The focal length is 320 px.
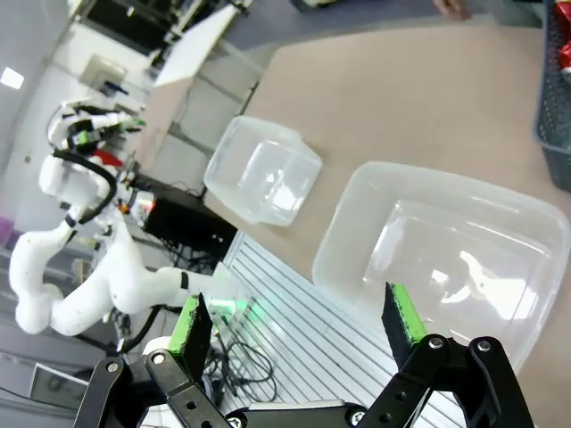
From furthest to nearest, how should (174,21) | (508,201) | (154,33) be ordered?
1. (154,33)
2. (174,21)
3. (508,201)

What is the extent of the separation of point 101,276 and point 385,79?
34.12 inches

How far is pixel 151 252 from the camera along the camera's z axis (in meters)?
2.462

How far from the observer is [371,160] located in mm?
599

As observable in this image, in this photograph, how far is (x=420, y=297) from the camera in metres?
0.447

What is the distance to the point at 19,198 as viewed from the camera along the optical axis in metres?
4.379

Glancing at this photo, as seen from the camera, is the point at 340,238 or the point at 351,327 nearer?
the point at 340,238

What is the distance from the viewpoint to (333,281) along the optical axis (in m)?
0.502

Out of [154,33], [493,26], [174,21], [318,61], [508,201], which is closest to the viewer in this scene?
[508,201]

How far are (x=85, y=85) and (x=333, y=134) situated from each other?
239.56 inches

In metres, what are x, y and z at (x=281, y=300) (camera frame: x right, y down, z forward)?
(-0.012, 0.215, 0.852)

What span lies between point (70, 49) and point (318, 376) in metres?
6.673

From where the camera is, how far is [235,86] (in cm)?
295.0

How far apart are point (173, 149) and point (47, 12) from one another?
157.51 inches

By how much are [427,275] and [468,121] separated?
265 millimetres

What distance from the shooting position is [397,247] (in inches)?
19.83

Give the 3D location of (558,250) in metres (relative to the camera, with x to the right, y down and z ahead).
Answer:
(0.350, 0.038, 0.311)

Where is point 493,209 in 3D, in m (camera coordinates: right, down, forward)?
(0.276, -0.015, 0.370)

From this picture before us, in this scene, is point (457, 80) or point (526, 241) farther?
point (457, 80)

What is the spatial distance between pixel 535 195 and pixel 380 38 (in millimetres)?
535

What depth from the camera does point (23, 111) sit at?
413.9 cm

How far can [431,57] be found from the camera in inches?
21.93

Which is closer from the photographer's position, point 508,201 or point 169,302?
point 508,201
